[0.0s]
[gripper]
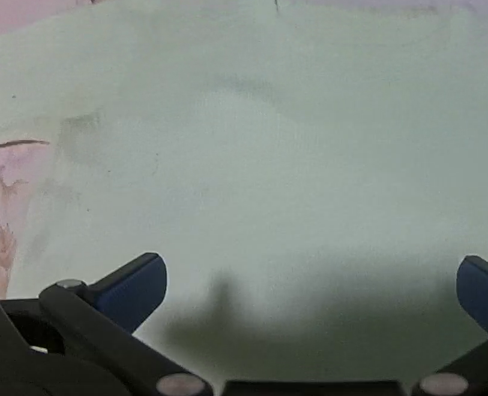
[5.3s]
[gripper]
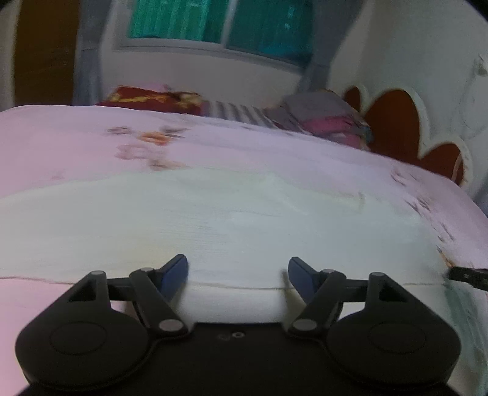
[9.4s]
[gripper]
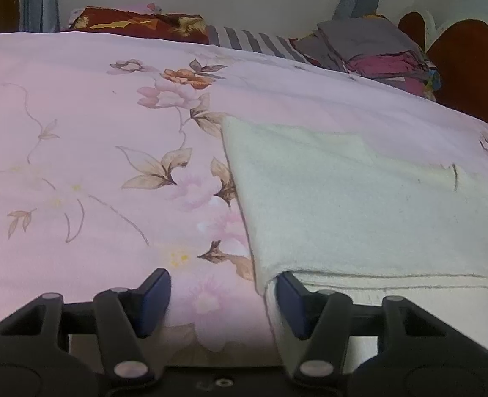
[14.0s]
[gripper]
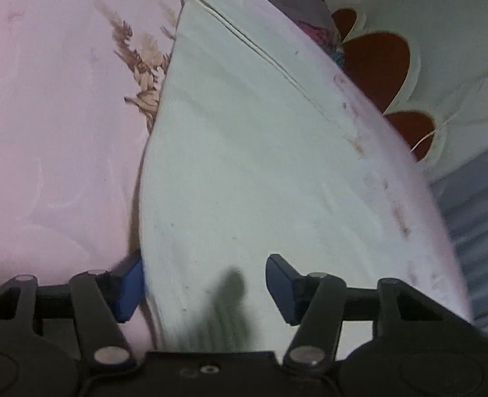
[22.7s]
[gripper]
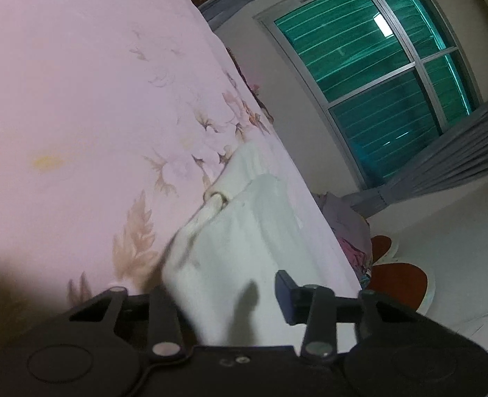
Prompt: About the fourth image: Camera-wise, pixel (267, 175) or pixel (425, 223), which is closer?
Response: pixel (267, 175)

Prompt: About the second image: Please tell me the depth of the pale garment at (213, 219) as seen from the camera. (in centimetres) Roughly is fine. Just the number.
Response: 21

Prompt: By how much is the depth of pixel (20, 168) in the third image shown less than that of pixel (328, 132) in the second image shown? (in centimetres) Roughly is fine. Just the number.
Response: 110

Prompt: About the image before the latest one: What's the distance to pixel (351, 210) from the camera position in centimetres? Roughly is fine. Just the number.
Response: 39

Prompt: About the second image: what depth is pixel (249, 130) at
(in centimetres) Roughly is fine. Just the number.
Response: 42

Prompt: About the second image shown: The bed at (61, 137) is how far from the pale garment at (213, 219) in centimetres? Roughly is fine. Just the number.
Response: 29

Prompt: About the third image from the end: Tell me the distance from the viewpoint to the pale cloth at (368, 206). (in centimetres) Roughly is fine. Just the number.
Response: 22

